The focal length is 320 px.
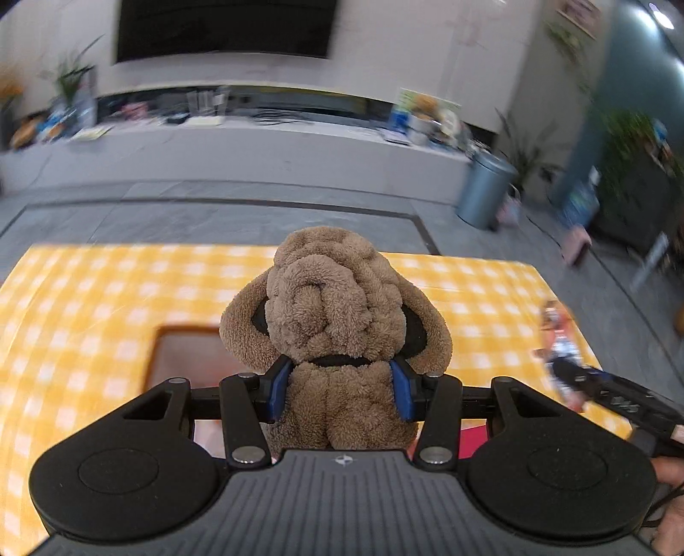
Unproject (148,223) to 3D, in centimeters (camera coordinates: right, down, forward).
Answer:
(-86.7, -27.7, 120.8)

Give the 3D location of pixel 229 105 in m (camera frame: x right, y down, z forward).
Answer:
(-0.648, -1.017, 1.513)

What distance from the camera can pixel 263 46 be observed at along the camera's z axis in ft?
4.054

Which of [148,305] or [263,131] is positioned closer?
[148,305]

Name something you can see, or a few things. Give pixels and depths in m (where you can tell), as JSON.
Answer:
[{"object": "orange box", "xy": [184, 355]}, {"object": "brown plush dog", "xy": [340, 325], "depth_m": 0.125}, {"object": "yellow checked cloth", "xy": [86, 300], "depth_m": 0.368}]

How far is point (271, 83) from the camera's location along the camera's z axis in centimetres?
146.4

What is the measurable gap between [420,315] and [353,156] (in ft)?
5.229

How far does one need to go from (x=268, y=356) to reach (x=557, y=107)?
8.408 feet

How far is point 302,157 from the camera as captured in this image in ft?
5.087

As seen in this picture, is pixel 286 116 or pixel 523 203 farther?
pixel 523 203

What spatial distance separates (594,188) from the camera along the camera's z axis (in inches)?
77.29

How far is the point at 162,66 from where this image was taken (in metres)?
1.246

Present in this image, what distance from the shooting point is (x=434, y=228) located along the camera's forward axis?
1598 mm

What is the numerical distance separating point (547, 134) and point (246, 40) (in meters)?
2.090

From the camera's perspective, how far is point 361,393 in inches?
4.69

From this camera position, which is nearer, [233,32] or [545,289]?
[545,289]

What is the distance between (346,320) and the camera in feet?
0.411

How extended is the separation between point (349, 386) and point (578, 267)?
218.7 cm
